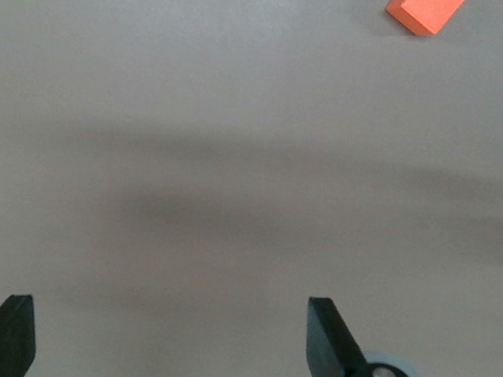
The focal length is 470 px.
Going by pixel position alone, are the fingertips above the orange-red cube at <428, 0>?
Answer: no
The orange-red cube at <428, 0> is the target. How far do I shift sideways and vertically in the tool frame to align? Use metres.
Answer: right by 0.242 metres, up by 0.169 metres
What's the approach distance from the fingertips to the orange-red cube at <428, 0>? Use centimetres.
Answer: 32.4 centimetres
